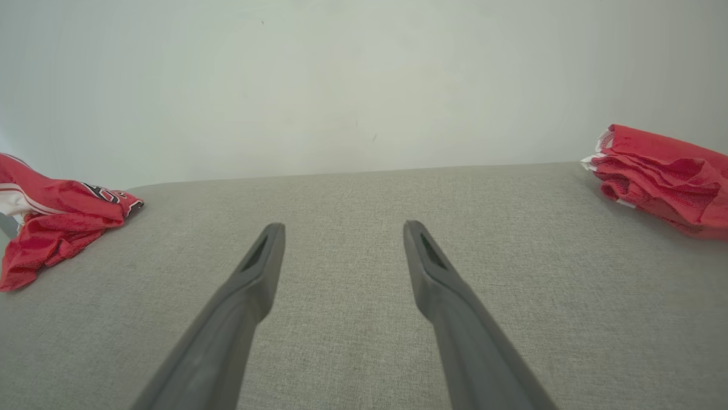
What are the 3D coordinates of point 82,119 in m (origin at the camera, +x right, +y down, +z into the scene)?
(-0.756, -0.232, 0.748)

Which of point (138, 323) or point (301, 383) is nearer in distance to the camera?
point (301, 383)

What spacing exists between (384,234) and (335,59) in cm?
41.0

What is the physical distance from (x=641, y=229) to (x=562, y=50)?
0.367 meters

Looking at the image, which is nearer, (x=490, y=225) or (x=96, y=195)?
(x=490, y=225)

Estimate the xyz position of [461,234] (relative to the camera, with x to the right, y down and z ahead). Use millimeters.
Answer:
(96, 29, 293)

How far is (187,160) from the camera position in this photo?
74.4 centimetres

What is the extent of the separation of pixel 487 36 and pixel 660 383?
1.714 feet

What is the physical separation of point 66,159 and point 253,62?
728 millimetres

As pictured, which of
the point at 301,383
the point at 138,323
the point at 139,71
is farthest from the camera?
the point at 139,71

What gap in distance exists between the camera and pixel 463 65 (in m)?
0.535

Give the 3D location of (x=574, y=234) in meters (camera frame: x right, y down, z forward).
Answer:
(0.197, 0.028, 0.274)

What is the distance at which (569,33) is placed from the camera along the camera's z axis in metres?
0.485

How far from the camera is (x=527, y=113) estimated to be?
0.553 meters

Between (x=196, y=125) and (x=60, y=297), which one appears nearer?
(x=60, y=297)

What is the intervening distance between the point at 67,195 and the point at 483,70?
2.203ft

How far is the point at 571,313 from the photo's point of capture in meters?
0.206

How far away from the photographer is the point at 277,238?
9.9 cm

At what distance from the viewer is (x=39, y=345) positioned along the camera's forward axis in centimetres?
24.5

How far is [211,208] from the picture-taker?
41.6cm

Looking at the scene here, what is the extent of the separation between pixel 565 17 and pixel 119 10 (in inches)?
33.54

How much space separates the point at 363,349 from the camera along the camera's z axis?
203mm

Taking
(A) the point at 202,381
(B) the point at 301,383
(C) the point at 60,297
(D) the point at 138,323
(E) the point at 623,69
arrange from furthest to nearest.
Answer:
1. (E) the point at 623,69
2. (C) the point at 60,297
3. (D) the point at 138,323
4. (B) the point at 301,383
5. (A) the point at 202,381
